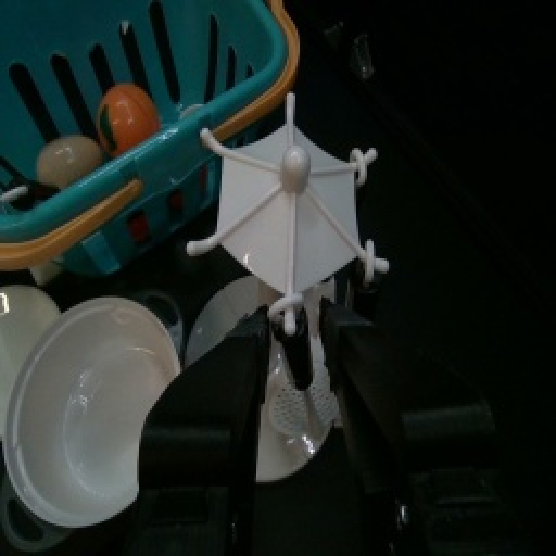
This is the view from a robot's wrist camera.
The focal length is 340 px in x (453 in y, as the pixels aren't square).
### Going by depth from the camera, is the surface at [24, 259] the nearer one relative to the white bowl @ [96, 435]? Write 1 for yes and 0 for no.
1

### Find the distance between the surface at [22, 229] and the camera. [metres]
0.192 m

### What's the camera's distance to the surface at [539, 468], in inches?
11.0 in

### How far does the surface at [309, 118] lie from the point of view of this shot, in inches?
15.9 in

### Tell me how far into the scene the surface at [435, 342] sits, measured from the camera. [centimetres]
31.4 cm

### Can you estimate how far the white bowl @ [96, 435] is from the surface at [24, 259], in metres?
0.125 m

